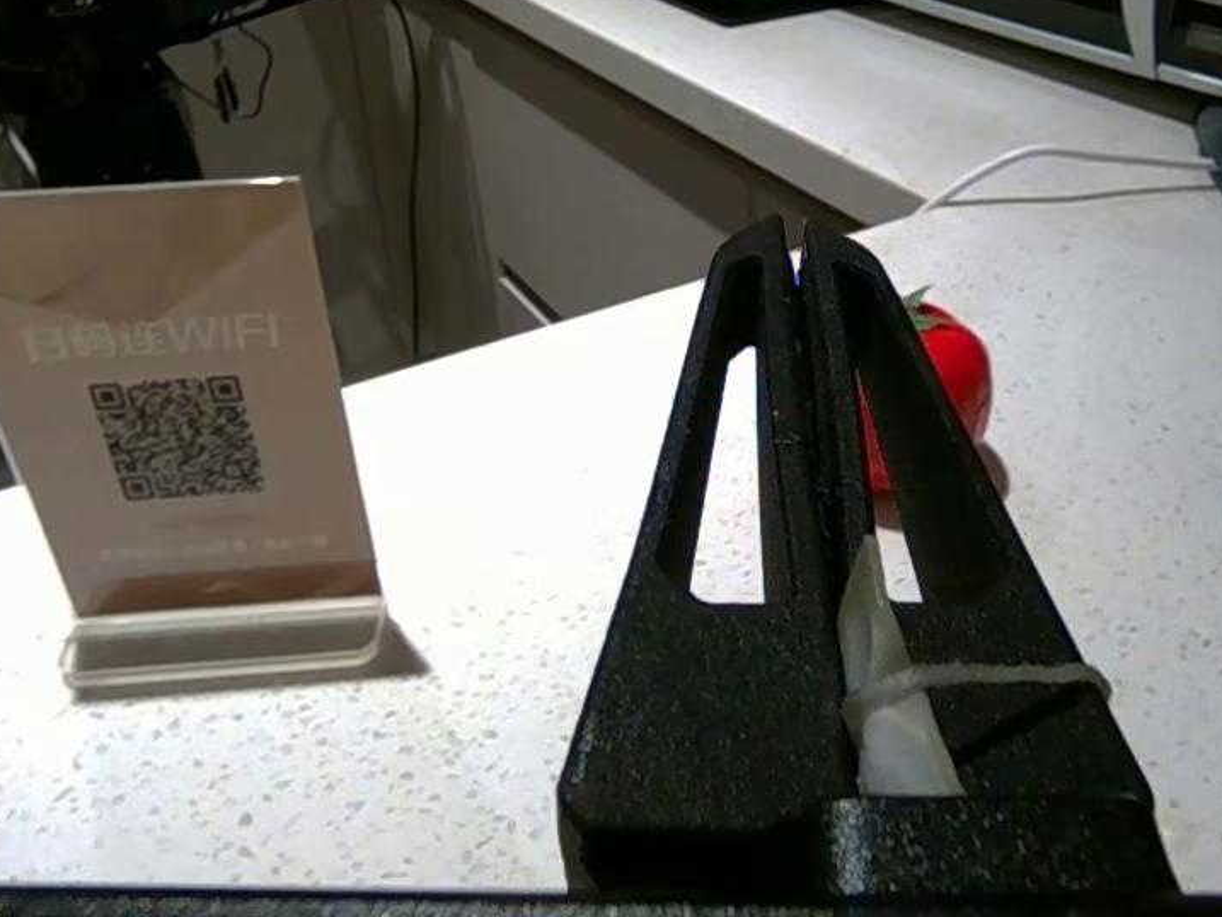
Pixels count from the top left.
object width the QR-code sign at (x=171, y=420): 4 centimeters.
